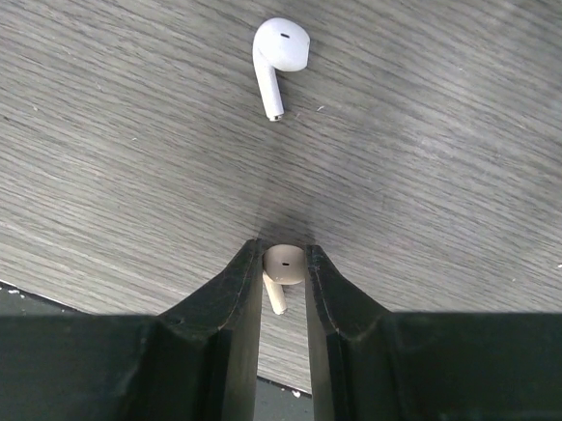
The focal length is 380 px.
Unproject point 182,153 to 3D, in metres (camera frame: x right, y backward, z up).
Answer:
(-0.036, -0.141, 0.021)

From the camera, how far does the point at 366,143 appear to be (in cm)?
13.5

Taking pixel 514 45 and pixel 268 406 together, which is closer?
pixel 514 45

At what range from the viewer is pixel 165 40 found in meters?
0.126

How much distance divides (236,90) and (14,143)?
0.288ft

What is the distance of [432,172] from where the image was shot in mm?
138

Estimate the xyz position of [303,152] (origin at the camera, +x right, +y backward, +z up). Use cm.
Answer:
(0.8, -13.8, 2.1)

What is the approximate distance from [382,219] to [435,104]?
4.6cm

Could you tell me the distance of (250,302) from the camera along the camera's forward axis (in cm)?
8.7

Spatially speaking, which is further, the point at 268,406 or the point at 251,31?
the point at 268,406

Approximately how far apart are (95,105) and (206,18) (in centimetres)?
5.1

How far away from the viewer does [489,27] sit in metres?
0.119

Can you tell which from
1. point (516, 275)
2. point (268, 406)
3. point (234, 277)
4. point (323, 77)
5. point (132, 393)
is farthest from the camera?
point (268, 406)

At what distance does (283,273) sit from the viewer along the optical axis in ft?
0.486

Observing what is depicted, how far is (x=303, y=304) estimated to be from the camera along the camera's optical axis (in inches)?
3.37

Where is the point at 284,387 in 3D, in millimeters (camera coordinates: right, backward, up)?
(2, -182, -85)

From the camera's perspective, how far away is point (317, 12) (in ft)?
0.395

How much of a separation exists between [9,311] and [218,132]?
0.428ft

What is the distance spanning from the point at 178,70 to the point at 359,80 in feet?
0.204

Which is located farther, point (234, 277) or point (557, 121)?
point (557, 121)

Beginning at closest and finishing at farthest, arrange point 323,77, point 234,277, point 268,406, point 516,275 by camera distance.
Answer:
point 234,277 → point 323,77 → point 516,275 → point 268,406

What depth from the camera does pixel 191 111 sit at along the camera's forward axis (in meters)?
0.135

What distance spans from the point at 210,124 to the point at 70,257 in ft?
0.281
